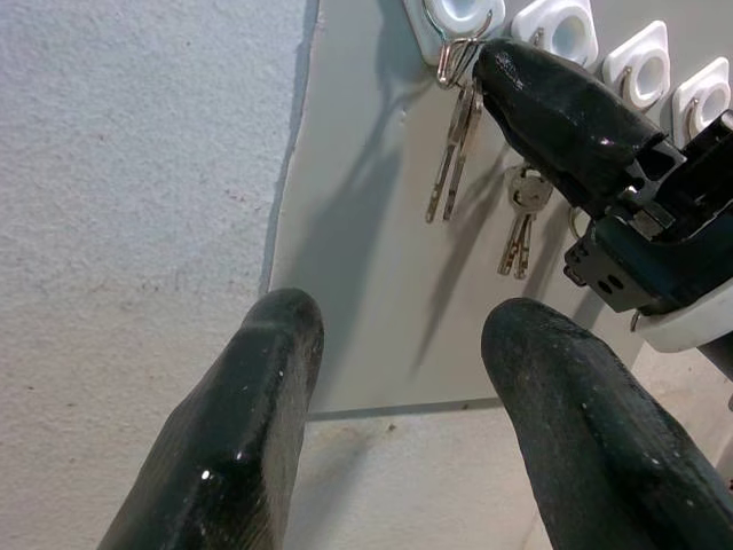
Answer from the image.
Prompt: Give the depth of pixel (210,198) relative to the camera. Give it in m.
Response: 0.177 m

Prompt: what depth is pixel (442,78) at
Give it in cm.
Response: 19.1 cm

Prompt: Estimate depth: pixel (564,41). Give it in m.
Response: 0.199 m

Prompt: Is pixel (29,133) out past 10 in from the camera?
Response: no

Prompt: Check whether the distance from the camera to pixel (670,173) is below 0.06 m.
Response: no

